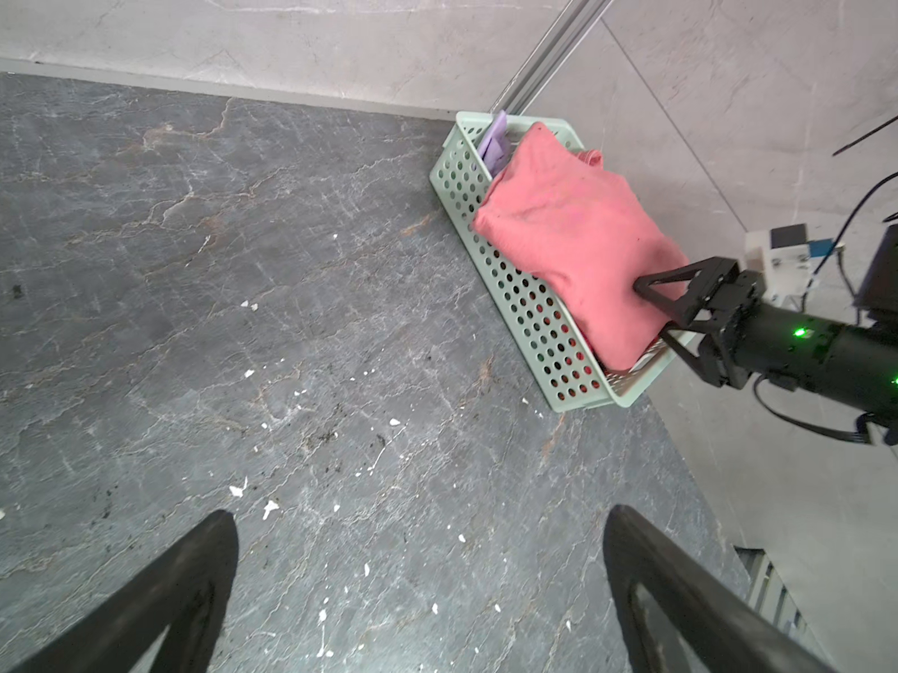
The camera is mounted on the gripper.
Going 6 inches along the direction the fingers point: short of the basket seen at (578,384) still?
Yep.
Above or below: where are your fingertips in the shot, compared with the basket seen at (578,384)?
Below.
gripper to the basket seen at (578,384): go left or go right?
right
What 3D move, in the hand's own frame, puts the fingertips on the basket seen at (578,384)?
Right 6.4 inches; down 5.5 inches; forward 10.0 inches.
